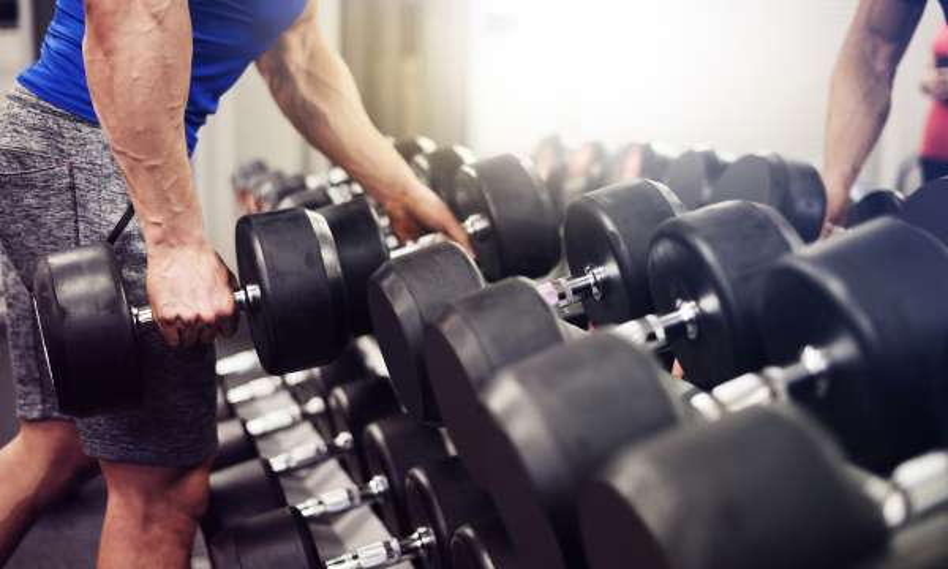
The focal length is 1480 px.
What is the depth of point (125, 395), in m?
1.41
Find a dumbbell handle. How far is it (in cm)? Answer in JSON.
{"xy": [240, 301], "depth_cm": 147.8}
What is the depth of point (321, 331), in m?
1.50
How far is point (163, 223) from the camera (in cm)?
141.7
